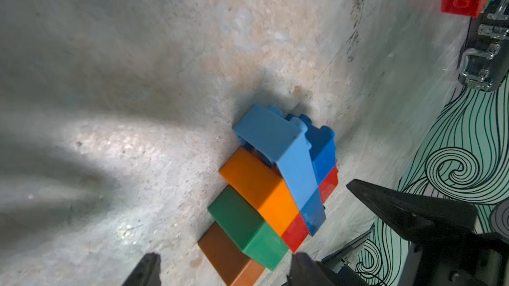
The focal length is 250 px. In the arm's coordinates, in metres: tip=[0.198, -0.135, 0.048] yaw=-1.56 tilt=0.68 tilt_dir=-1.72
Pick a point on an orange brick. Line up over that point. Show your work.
Orange brick: at (257, 183)
Spot straight below the gripper: (172, 193)
Gap right in the picture ≈ 0.035 m
Gap up in the picture ≈ 0.003 m
Picture right, in the arm's axes = (cos(yaw), sin(yaw)) = (cos(-1.56), sin(-1.56)) = (0.011, -1.000)
Picture up, in the arm's axes = (-sin(yaw), cos(yaw)) = (1.000, 0.011)
Move = gap right × picture right + gap up × picture up = 0.035 × (0.011, -1.000) + 0.003 × (1.000, 0.011) = (0.003, -0.035) m
New position = tip + move = (0.198, -0.135) + (0.003, -0.035) = (0.201, -0.170) m
Length of the move = √(0.003² + (-0.035)²) = 0.035 m
Lined up before the move (within 0.02 m)? 0.035 ≥ 0.02, so no
